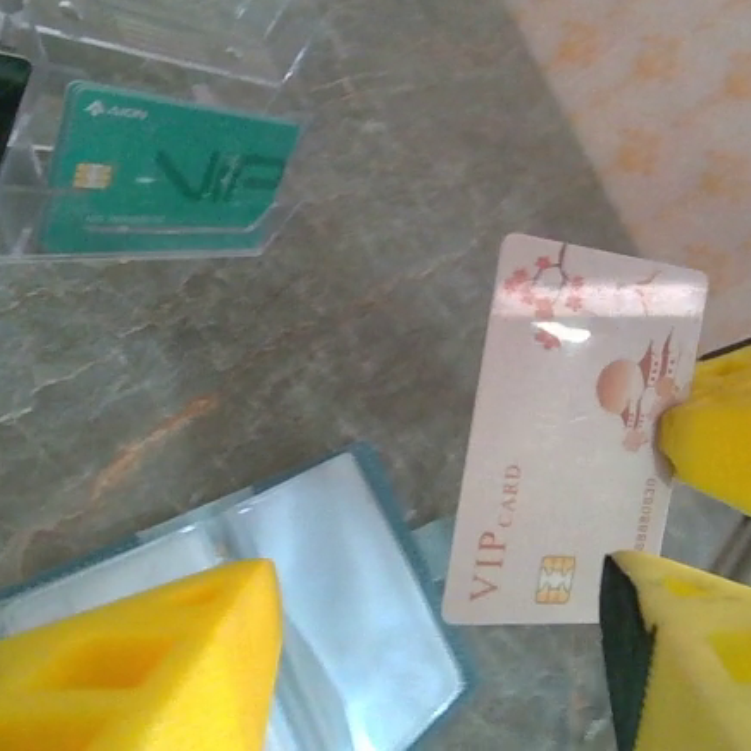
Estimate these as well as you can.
Which way do you tap the green card seen at (164, 173), right or left in this view, to open the gap between it and the pale credit card seen at (579, 422)?
Left.
Switching this landscape shot to portrait by rotating it 90 degrees to the right, is the green card seen at (164, 173) above or below the pale credit card seen at (579, 422)?
Above.
Which fits the blank to make this true, farther from or closer to: 'the green card seen at (164, 173) is ___ the camera than the pale credit card seen at (579, 422)'?
Farther from.
Reading the photo row by row from the top, which of the green card seen at (164, 173) or the pale credit card seen at (579, 422) would you reach first?
The green card.
